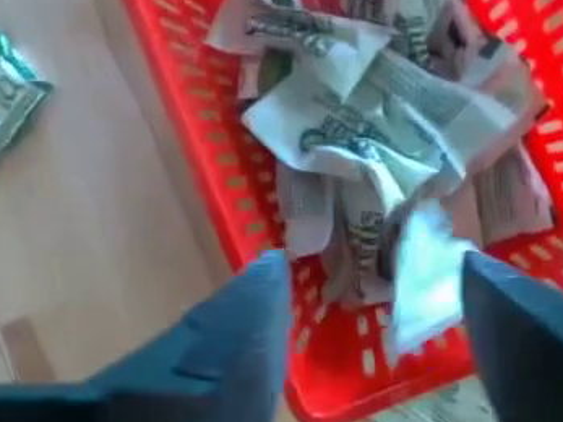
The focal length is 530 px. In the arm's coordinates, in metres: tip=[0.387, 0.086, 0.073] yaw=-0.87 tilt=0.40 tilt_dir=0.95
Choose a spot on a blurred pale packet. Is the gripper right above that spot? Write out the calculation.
Blurred pale packet: at (429, 237)
Where the gripper would land: (383, 247)
Error right in the image ≈ 0.014 m
Error up in the image ≈ 0.004 m
Image right, in the arm's axes = (cos(yaw), sin(yaw)) = (cos(-0.87), sin(-0.87)) = (0.645, -0.764)
Image up, in the arm's axes = (-sin(yaw), cos(yaw)) = (0.764, 0.645)
Move = error right × image right + error up × image up = 0.014 × (0.645, -0.764) + 0.004 × (0.764, 0.645) = (0.012, -0.008) m
New position = tip + move = (0.387, 0.086) + (0.012, -0.008) = (0.399, 0.078) m
Length of the move = √(0.012² + (-0.008)²) = 0.014 m
Lined up (within 0.02 m)? 0.014 < 0.02, so yes
